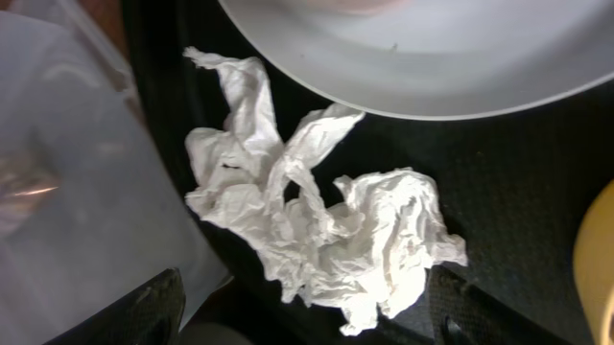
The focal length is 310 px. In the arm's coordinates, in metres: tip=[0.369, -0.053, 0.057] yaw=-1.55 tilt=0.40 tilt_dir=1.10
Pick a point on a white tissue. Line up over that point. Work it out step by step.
White tissue: at (348, 253)
Going straight down, the gripper lands at: (336, 235)
Error right in the image: about 0.006 m
Error up in the image: about -0.007 m
Image right, in the arm's axes = (cos(yaw), sin(yaw)) = (cos(-1.55), sin(-1.55)) = (0.021, -1.000)
Image up, in the arm's axes = (-sin(yaw), cos(yaw)) = (1.000, 0.021)
Move = error right * image right + error up * image up = 0.006 * (0.021, -1.000) + (-0.007) * (1.000, 0.021) = (-0.007, -0.006) m
Target = tip + move = (0.369, -0.053) + (-0.007, -0.006) = (0.362, -0.059) m
Length of the move = sqrt((-0.007)^2 + (-0.006)^2) = 0.009 m
Lined up already (within 0.02 m)? 0.009 < 0.02, so yes
